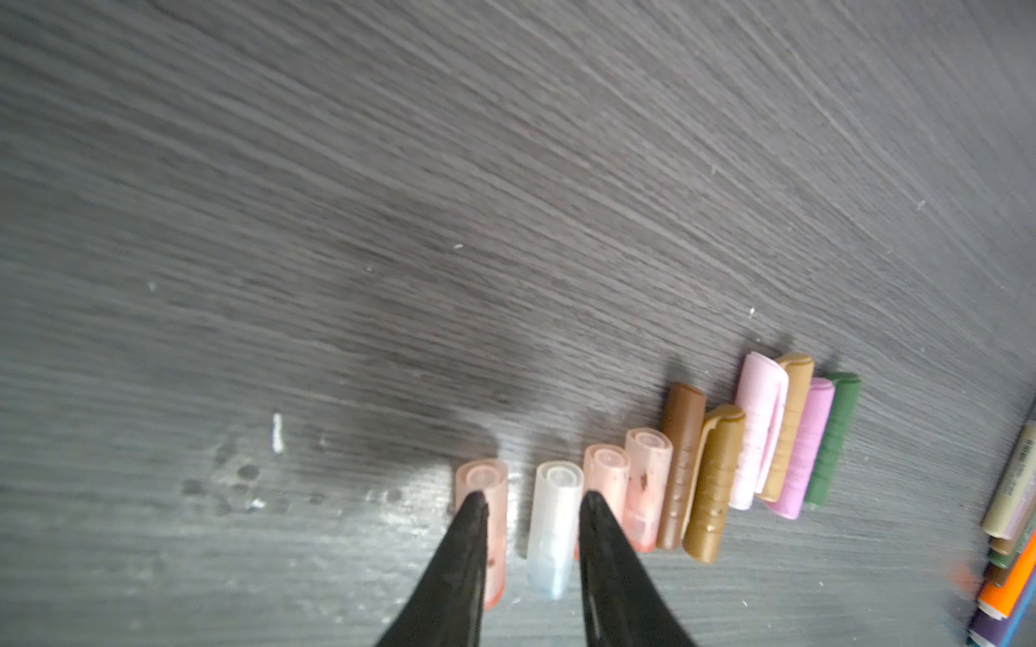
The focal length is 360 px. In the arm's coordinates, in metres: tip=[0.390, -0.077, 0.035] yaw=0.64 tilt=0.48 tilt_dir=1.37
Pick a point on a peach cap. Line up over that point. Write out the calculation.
Peach cap: at (483, 476)
Going straight down, the gripper lands at: (508, 482)
Offset right in the image ≈ -0.007 m
Offset up in the image ≈ 0.003 m
Image right, in the arm's axes = (cos(yaw), sin(yaw)) = (cos(0.64), sin(0.64)) = (0.802, 0.597)
Image up, in the arm's axes = (-sin(yaw), cos(yaw)) = (-0.597, 0.802)
Move = offset right * image right + offset up * image up = -0.007 * (0.802, 0.597) + 0.003 * (-0.597, 0.802) = (-0.007, -0.002) m
Target = tip + move = (0.390, -0.077) + (-0.007, -0.002) = (0.383, -0.079) m
Distance to move = sqrt((-0.007)^2 + (-0.002)^2) = 0.007 m
Already lined up (within 0.02 m)? 0.007 < 0.02, so yes
